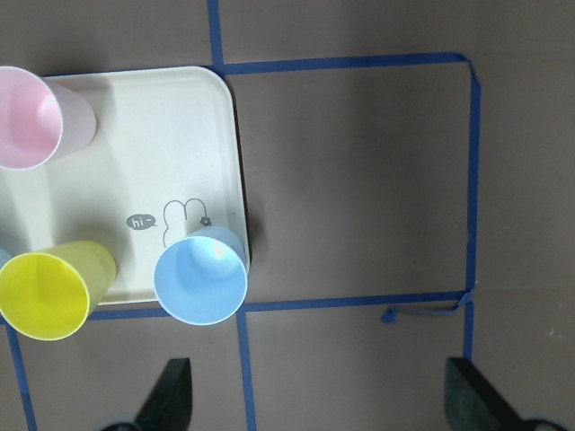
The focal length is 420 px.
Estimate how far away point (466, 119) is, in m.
0.40
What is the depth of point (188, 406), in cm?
14.2
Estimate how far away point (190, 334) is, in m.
0.44
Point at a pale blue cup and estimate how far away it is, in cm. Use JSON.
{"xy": [200, 274], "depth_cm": 41.4}
